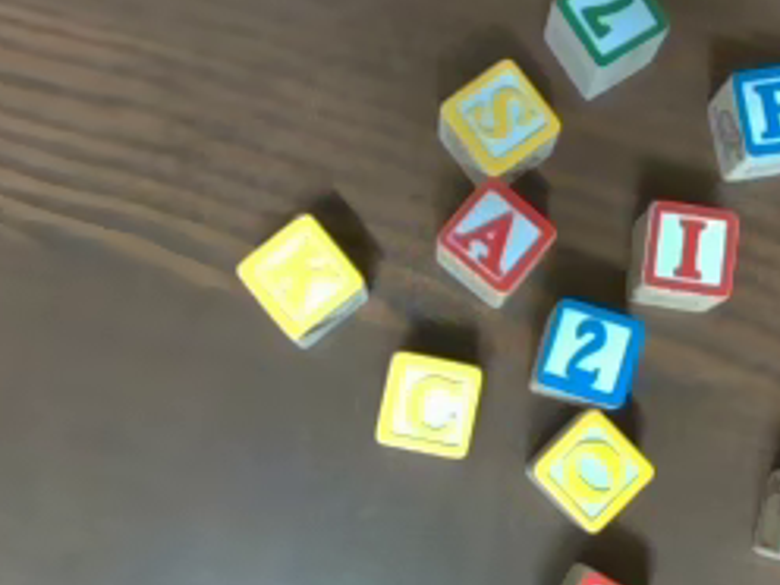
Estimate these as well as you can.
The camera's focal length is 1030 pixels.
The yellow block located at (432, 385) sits 32.6cm from the camera.
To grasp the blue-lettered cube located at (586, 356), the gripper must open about 3.1cm.
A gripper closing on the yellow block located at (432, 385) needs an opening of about 3.0cm.
